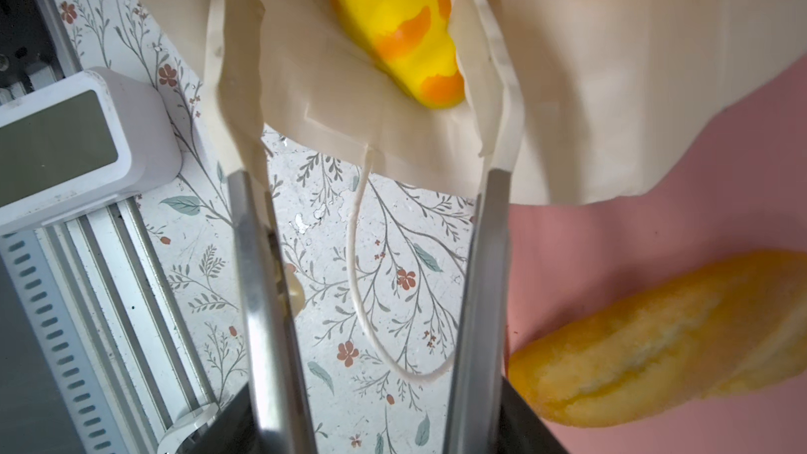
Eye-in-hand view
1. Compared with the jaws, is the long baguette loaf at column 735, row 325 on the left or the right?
right
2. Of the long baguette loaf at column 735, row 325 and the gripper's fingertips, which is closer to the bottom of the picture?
The gripper's fingertips
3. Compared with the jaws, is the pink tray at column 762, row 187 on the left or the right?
right
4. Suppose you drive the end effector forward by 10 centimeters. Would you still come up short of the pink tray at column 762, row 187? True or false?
True
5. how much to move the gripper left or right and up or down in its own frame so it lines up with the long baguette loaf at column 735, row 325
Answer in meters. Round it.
right by 0.20 / down by 0.06
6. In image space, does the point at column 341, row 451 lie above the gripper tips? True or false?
False
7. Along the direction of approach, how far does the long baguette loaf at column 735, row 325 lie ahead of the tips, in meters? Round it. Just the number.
0.07
